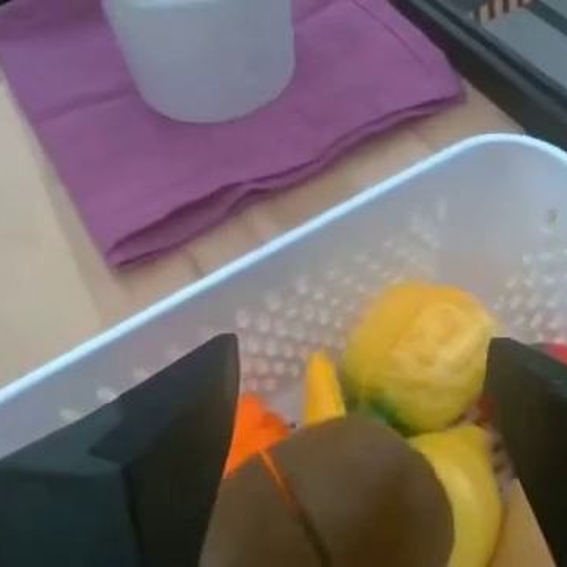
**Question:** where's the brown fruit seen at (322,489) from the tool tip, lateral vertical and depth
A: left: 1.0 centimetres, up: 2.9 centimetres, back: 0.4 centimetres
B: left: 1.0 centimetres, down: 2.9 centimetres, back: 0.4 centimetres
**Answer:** B

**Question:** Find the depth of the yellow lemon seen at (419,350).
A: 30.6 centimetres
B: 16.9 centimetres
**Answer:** B

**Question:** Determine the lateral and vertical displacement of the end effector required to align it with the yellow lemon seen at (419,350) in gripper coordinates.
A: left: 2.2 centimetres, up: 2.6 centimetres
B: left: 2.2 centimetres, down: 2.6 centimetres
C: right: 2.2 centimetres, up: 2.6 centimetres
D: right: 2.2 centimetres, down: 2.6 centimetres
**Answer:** D

